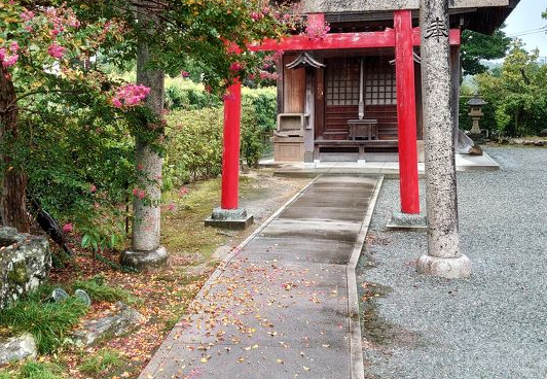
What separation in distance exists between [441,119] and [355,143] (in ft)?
35.8

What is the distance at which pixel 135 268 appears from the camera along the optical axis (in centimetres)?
639

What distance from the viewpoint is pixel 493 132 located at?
26.7m

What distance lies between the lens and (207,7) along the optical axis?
4.67m

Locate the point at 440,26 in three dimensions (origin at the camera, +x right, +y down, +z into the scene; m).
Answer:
(1.85, -1.80, 6.35)

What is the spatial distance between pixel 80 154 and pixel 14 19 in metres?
1.98

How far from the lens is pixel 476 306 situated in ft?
18.2

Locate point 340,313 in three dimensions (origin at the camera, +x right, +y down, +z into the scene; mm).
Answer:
(608, 1122, 5174)

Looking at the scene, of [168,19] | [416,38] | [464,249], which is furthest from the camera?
[416,38]

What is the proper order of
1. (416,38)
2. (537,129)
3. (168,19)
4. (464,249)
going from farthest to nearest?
(537,129), (416,38), (464,249), (168,19)

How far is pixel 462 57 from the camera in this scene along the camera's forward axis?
3337cm

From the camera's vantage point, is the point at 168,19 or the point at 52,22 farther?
the point at 168,19

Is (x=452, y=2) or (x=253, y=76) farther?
(x=452, y=2)

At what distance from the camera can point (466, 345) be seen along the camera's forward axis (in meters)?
4.64

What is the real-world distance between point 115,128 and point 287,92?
41.7ft

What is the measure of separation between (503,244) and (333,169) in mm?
8137

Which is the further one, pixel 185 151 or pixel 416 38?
pixel 185 151

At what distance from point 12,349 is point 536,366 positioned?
380cm

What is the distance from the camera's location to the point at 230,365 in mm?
4091

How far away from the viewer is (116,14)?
493 centimetres

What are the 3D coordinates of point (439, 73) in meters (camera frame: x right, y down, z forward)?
(1.84, -1.28, 6.36)

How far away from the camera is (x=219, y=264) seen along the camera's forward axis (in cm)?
667

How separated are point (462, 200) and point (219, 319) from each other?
7.86m
